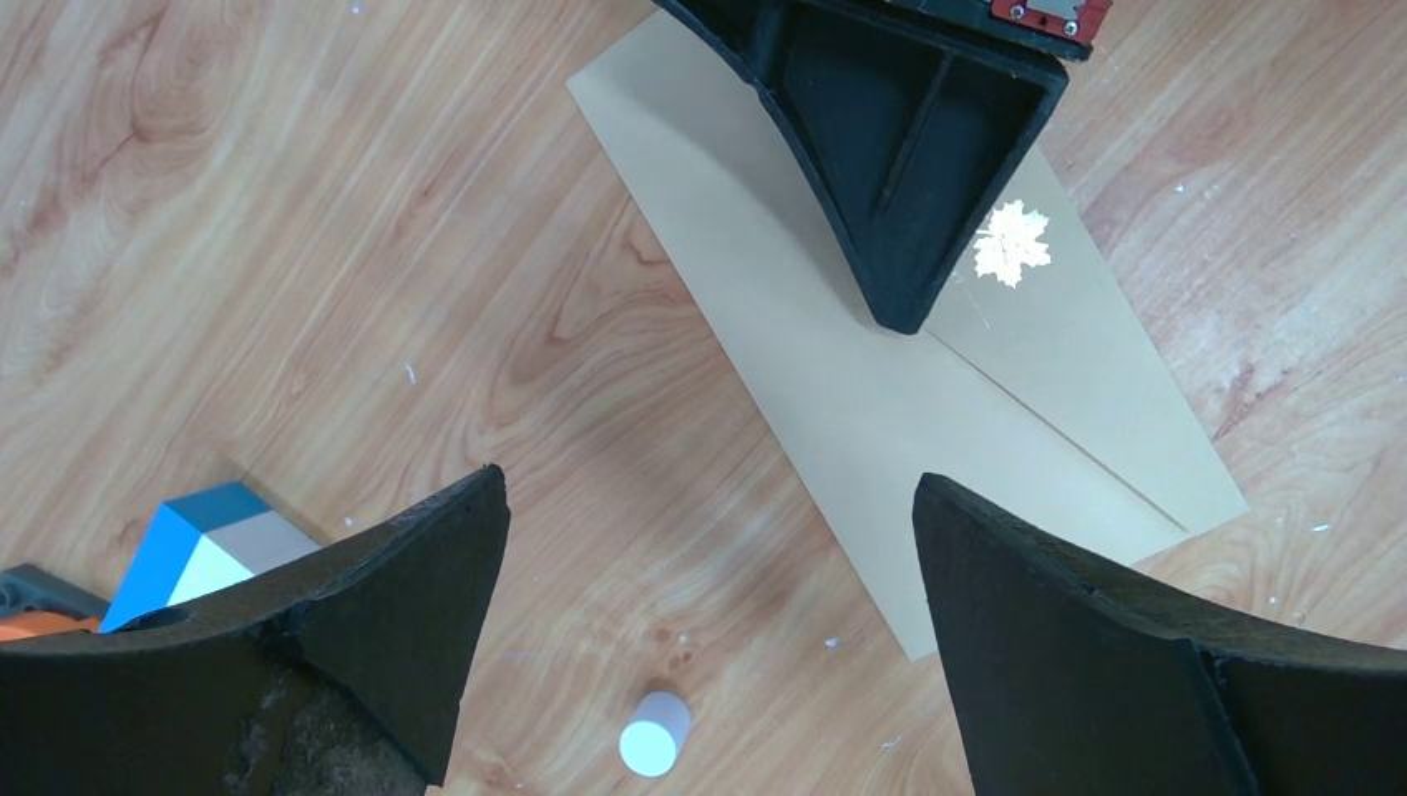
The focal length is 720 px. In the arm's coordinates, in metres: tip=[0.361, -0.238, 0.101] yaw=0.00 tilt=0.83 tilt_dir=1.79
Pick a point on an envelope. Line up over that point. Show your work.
Envelope: at (1022, 402)
Where the gripper would land: (771, 435)
Gap right in the picture ≈ 0.076 m
Gap up in the picture ≈ 0.014 m
Picture right, in the arm's axes = (cos(yaw), sin(yaw)) = (cos(0.00), sin(0.00)) = (1.000, 0.000)
Picture up, in the arm's axes = (-sin(yaw), cos(yaw)) = (0.000, 1.000)
Move = gap right * picture right + gap up * picture up = 0.076 * (1.000, 0.000) + 0.014 * (0.000, 1.000) = (0.076, 0.014) m
New position = tip + move = (0.361, -0.238) + (0.076, 0.014) = (0.437, -0.224) m
Length of the move = sqrt(0.076^2 + 0.014^2) = 0.077 m
Already lined up (within 0.02 m)? 0.077 >= 0.02, so no
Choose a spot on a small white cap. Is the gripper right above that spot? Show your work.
Small white cap: at (657, 730)
Where the gripper would land: (771, 435)
Gap right in the picture ≈ -0.033 m
Gap up in the picture ≈ -0.097 m
Picture right, in the arm's axes = (cos(yaw), sin(yaw)) = (cos(0.00), sin(0.00)) = (1.000, 0.000)
Picture up, in the arm's axes = (-sin(yaw), cos(yaw)) = (0.000, 1.000)
Move = gap right * picture right + gap up * picture up = -0.033 * (1.000, 0.000) + (-0.097) * (0.000, 1.000) = (-0.033, -0.097) m
New position = tip + move = (0.361, -0.238) + (-0.033, -0.097) = (0.328, -0.335) m
Length of the move = sqrt((-0.033)^2 + (-0.097)^2) = 0.102 m
Lined up (within 0.02 m)? 0.102 >= 0.02, so no
